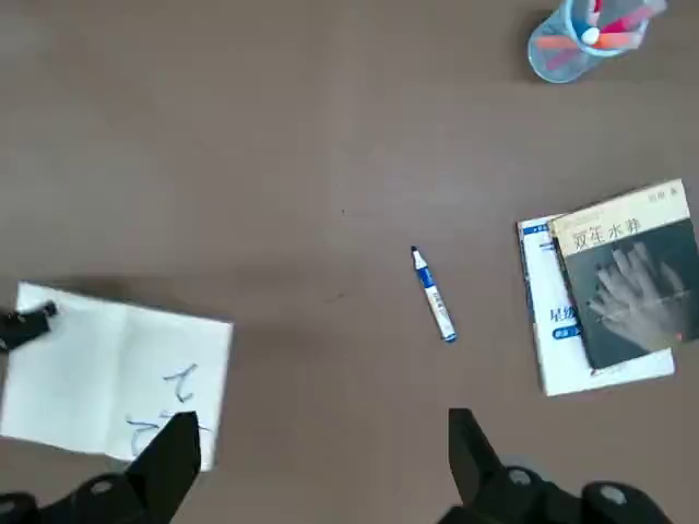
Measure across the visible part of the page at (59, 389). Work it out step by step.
True size ≈ 20.7 cm
Opposite edges: (52, 444), (73, 295)
Size in the image = √((73 - 52)² + (444 - 295)²) = 150 px
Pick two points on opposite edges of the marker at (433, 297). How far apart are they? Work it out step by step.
True size ≈ 13.6 cm
Opposite edges: (413, 247), (451, 341)
Size in the image = √((451 - 413)² + (341 - 247)²) = 101 px
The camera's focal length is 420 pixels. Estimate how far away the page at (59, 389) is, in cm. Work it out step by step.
Depth = focal length · true size / size in the image = 420 · 20.7 / 150 = 58.0 cm
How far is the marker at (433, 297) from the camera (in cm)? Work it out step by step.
Depth = focal length · true size / size in the image = 420 · 13.6 / 101 = 56.6 cm
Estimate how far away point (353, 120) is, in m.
0.553
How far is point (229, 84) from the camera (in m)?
0.551
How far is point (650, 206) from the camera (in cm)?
52.9
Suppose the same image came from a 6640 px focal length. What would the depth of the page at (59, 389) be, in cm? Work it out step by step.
Depth = focal length · true size / size in the image = 6640 · 20.7 / 150 = 916.3 cm
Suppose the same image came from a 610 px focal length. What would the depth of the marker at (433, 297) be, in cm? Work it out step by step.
Depth = focal length · true size / size in the image = 610 · 13.6 / 101 = 82.1 cm
